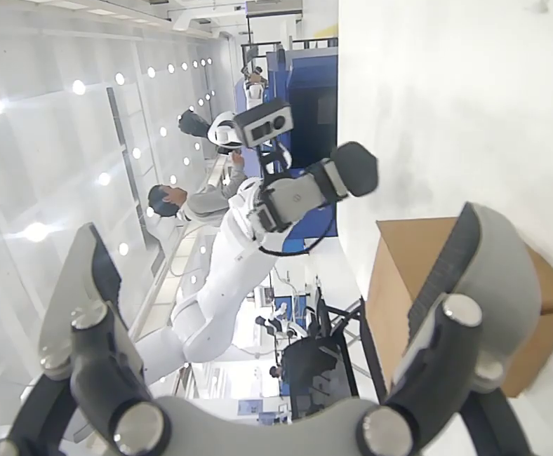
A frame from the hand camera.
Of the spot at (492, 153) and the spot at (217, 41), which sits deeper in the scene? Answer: the spot at (217, 41)
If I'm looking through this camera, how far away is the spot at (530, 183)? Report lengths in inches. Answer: 7.9 in
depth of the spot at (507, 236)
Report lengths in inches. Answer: 3.4 in
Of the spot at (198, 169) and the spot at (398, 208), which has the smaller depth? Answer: the spot at (398, 208)
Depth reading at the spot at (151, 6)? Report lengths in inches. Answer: 222.6 in
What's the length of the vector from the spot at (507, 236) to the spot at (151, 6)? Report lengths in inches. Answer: 286.6 in
